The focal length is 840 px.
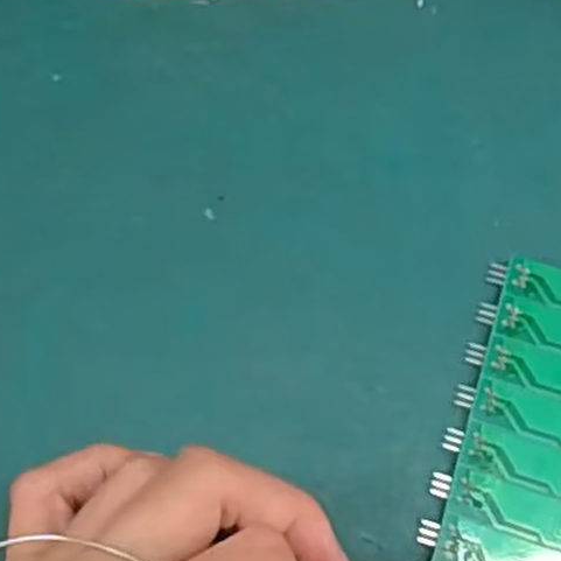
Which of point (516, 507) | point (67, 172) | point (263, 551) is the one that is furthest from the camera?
point (67, 172)

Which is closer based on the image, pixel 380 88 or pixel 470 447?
pixel 470 447

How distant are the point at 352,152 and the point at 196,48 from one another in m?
0.067

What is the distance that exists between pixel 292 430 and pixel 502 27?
0.540ft

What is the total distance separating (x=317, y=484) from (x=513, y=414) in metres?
0.062

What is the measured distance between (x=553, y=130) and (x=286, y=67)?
96mm

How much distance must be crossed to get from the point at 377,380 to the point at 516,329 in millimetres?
46

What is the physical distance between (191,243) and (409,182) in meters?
0.077

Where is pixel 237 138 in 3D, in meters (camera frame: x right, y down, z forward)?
(-0.015, -0.049, 0.286)

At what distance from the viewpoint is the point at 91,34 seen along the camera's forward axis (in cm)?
29.6

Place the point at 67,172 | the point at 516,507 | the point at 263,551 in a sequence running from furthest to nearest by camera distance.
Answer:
the point at 67,172, the point at 516,507, the point at 263,551

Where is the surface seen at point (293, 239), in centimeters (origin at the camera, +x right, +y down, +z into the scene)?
(0.4, -1.4, 27.8)

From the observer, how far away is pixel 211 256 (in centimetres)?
27.3

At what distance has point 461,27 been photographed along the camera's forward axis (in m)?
0.304

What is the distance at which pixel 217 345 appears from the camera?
263mm

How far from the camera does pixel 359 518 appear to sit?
9.76 inches

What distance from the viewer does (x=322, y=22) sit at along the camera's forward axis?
0.996 feet

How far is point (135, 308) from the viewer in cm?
26.3

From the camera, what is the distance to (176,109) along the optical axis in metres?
0.287

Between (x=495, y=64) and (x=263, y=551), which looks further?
(x=495, y=64)

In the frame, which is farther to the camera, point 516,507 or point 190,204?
point 190,204

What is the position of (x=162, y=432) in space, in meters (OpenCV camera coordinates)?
(-0.035, 0.045, 0.251)

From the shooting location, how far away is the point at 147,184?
10.90 inches
